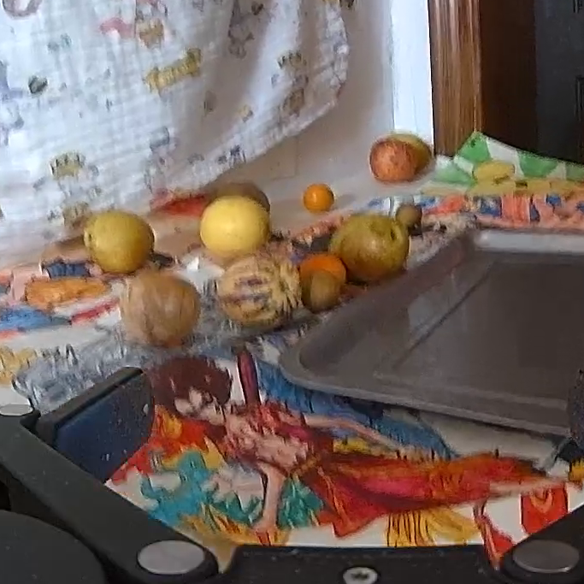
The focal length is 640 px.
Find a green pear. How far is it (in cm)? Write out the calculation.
Pixel: (368, 246)
Opposite edges: (327, 248), (409, 248)
Size in pixels = 409 - 327 = 82 px
Physical size ≈ 6.0 cm
Depth = focal length * physical size / size in pixels = 640 * 6.0 / 82 = 46.8 cm
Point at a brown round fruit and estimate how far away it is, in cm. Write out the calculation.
Pixel: (159, 308)
Opposite edges: (120, 298), (199, 321)
Size in pixels = sqrt((199 - 120)^2 + (321 - 298)^2) = 82 px
Physical size ≈ 5.0 cm
Depth = focal length * physical size / size in pixels = 640 * 5.0 / 82 = 39.0 cm
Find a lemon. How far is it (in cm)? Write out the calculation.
Pixel: (234, 225)
Opposite edges: (200, 226), (268, 226)
Size in pixels = 268 - 200 = 68 px
Physical size ≈ 5.9 cm
Depth = focal length * physical size / size in pixels = 640 * 5.9 / 68 = 55.5 cm
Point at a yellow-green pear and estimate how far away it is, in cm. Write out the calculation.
Pixel: (119, 242)
Opposite edges: (119, 209), (119, 275)
Size in pixels = 275 - 209 = 66 px
Physical size ≈ 5.4 cm
Depth = focal length * physical size / size in pixels = 640 * 5.4 / 66 = 52.4 cm
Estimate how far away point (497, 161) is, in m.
0.85
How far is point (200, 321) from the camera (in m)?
0.41
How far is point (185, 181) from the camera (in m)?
0.63
